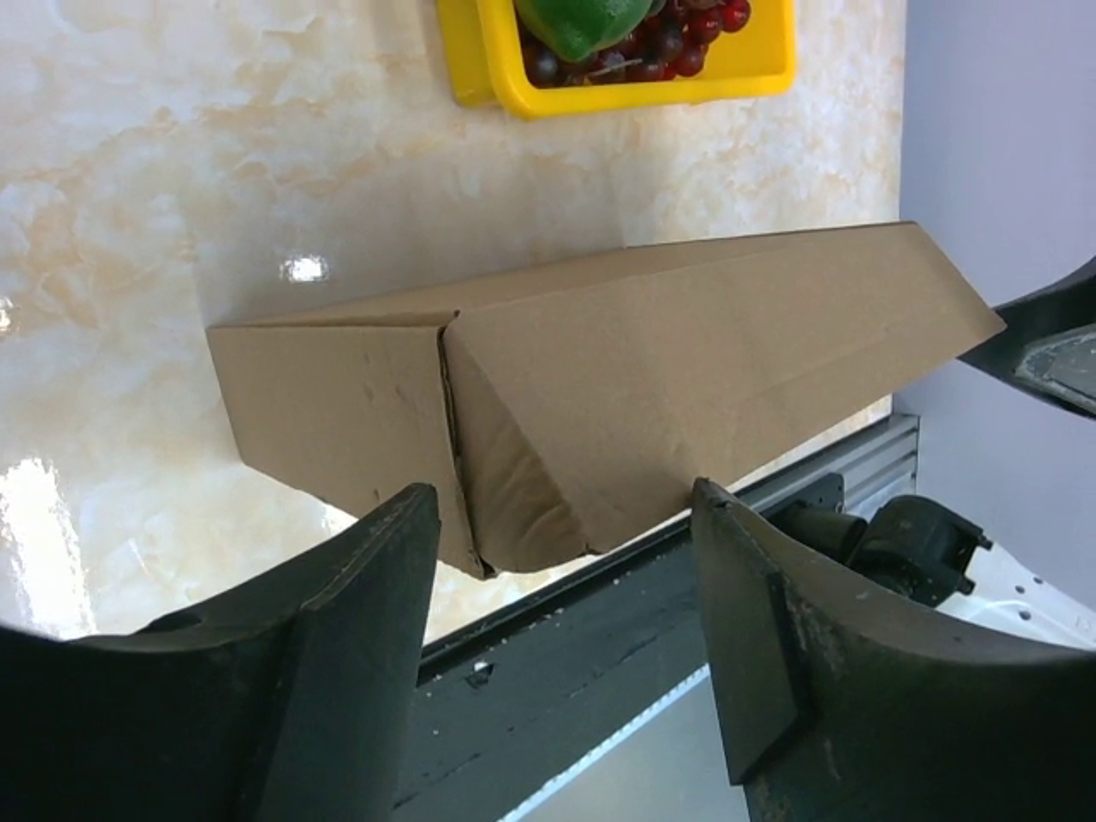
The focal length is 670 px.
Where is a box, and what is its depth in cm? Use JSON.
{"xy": [560, 394], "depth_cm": 15.0}
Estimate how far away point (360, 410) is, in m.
0.183
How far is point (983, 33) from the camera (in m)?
0.677
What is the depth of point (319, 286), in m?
0.307
